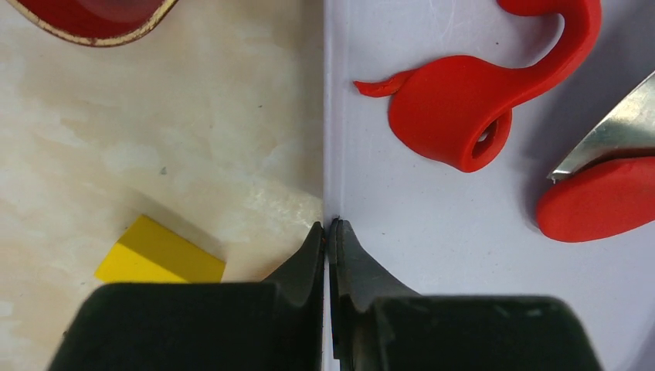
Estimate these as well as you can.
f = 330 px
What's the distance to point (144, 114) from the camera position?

It's 146 millimetres away.

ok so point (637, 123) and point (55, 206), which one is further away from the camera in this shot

Point (55, 206) is deeper.

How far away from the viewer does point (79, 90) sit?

Around 140 millimetres.

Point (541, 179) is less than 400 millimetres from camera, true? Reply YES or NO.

YES.

